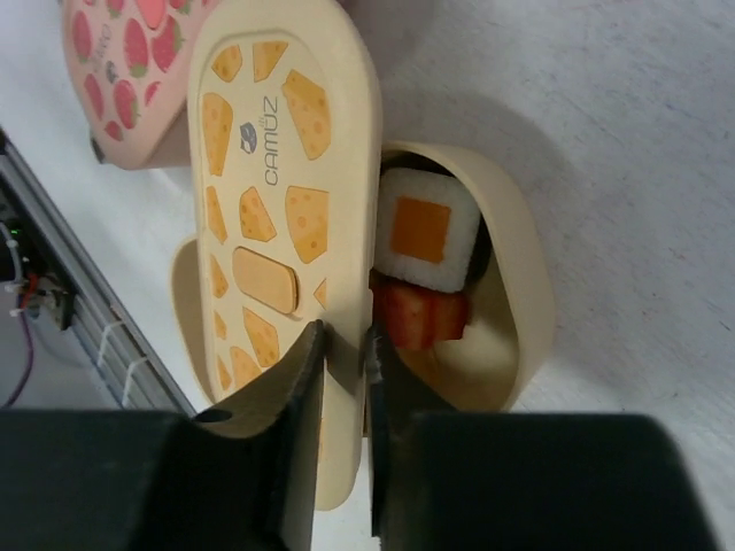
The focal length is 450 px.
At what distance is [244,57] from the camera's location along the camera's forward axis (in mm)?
145

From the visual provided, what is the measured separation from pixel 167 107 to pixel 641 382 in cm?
21.8

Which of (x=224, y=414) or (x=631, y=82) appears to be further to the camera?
(x=631, y=82)

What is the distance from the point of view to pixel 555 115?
5.88 inches

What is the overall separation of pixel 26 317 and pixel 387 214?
1.920 feet

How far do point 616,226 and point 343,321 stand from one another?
0.308 feet

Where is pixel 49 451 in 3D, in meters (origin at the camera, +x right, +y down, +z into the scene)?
(-0.023, 0.012, 0.032)

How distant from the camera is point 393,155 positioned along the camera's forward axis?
0.15 meters

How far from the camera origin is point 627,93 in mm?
136

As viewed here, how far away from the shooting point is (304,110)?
130 millimetres

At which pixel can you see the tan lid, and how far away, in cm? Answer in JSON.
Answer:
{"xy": [264, 172], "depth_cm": 15.1}

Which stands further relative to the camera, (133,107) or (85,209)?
(85,209)

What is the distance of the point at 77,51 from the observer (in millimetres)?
234

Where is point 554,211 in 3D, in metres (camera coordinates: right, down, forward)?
(0.065, -0.025, 0.157)

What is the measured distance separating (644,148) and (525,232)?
0.143 feet

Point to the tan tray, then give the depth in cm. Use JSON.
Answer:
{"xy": [524, 286], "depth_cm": 13.2}

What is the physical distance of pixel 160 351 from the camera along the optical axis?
1.189ft

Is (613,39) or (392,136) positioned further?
(392,136)

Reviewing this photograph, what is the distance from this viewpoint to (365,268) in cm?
13.2
